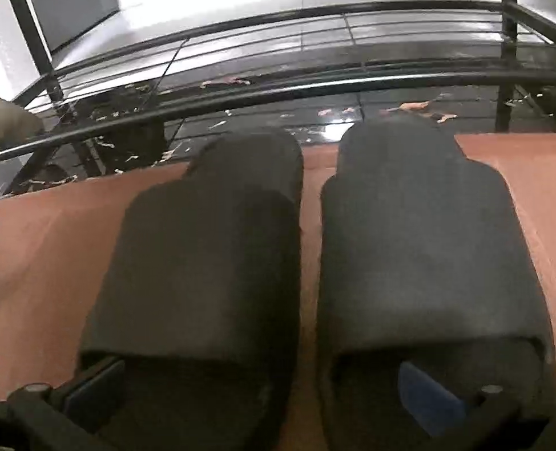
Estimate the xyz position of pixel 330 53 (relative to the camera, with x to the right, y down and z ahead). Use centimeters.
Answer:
(7.2, -23.6, 54.9)

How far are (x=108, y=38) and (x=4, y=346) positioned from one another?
3.428 feet

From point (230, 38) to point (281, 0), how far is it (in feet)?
1.173

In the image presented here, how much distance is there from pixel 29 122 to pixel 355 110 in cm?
35.0

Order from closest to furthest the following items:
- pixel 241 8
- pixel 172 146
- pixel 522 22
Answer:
1. pixel 172 146
2. pixel 522 22
3. pixel 241 8

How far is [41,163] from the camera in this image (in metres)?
0.455

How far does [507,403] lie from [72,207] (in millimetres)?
377

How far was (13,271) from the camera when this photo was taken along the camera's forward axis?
30.8cm

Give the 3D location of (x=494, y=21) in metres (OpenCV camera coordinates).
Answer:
(0.345, -0.331, 0.563)

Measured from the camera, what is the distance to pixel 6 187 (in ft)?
1.432

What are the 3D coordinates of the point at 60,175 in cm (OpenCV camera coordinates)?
(-23.5, -5.8, 42.0)

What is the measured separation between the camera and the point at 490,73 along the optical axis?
1.012 ft

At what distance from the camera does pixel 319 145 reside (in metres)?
0.359

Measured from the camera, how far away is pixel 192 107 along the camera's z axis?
1.148 feet

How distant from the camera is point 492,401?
0.257 ft

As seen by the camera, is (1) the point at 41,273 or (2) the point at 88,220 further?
(2) the point at 88,220

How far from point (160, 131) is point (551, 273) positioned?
0.389 metres

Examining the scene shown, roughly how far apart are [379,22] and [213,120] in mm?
382

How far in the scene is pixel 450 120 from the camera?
361 millimetres

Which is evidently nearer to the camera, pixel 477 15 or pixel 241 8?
pixel 477 15

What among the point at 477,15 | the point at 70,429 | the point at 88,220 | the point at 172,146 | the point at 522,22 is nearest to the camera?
the point at 70,429

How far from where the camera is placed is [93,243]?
12.27 inches
